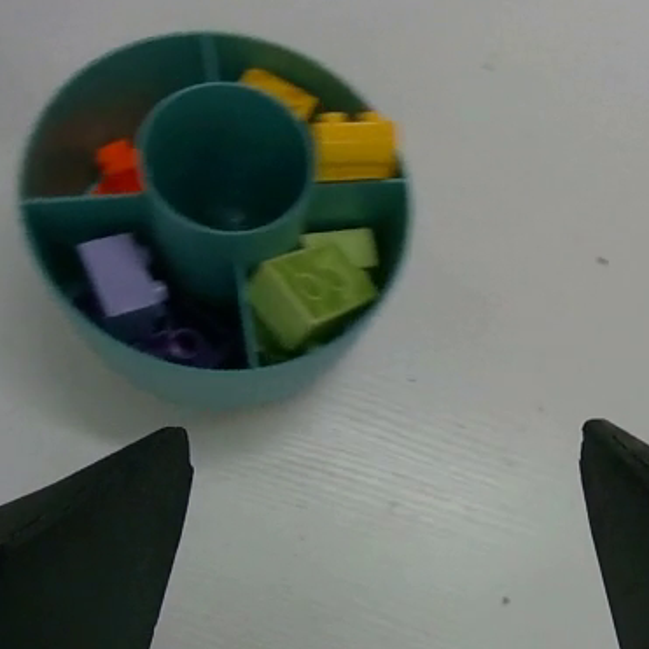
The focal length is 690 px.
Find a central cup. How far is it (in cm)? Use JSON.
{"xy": [224, 151], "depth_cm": 28.2}
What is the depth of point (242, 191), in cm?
30.7
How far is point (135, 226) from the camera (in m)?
0.27
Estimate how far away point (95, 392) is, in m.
0.32
